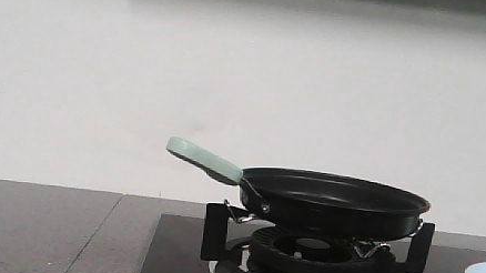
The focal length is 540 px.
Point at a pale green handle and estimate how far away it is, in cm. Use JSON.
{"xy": [221, 169], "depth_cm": 38.2}
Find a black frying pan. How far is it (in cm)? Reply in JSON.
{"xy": [296, 202], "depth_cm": 39.4}
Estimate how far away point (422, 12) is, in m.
0.687
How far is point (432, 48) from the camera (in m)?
0.698
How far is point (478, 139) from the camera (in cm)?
72.8
